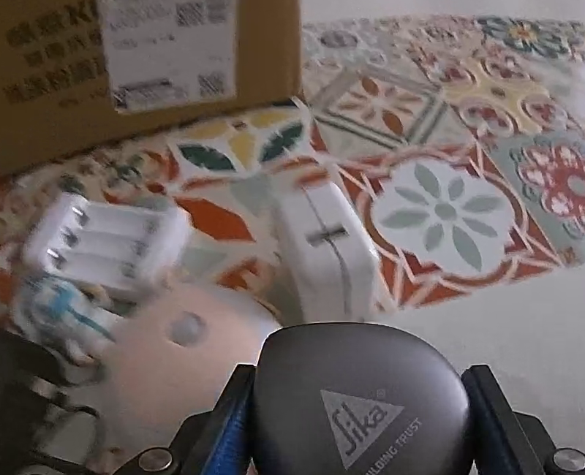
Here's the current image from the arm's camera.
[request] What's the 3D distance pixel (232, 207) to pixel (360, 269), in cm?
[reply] 9.9 centimeters.
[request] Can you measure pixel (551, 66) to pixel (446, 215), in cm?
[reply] 22.4 centimeters.
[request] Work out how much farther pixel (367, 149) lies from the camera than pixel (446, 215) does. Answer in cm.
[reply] 3.5 centimeters.
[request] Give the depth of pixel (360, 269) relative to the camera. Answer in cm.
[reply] 15.0 centimeters.
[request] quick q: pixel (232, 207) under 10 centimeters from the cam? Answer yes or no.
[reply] No.
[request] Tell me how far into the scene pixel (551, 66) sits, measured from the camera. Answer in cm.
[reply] 32.0 centimeters.
